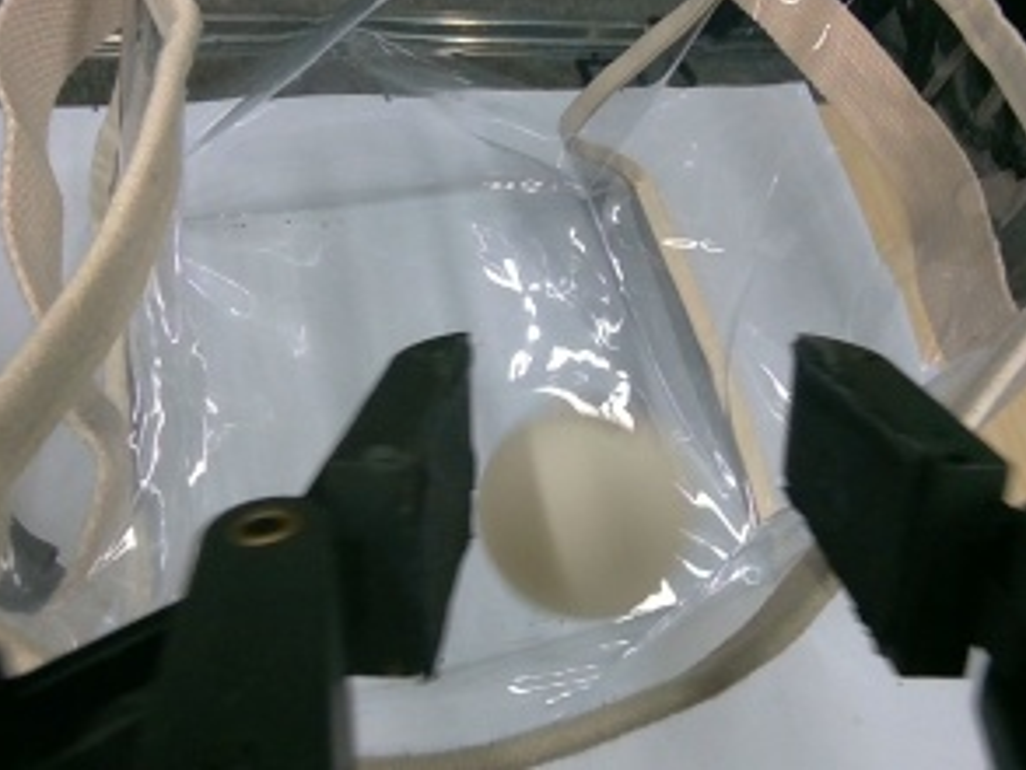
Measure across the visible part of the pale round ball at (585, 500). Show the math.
Real span ≈ 8.2 cm
Edge pixels: (551, 609), (611, 422)
Span in the image = sqrt((611 - 551)^2 + (609 - 422)^2) = 196 px
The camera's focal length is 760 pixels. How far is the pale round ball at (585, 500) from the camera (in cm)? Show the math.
Distance = focal length * real span / span in the image = 760 * 8.2 / 196 = 31.8 cm
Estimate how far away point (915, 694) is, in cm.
31.4
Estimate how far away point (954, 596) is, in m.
0.07
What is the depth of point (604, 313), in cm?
35.6
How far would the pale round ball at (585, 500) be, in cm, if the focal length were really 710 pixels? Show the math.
Distance = focal length * real span / span in the image = 710 * 8.2 / 196 = 29.7 cm
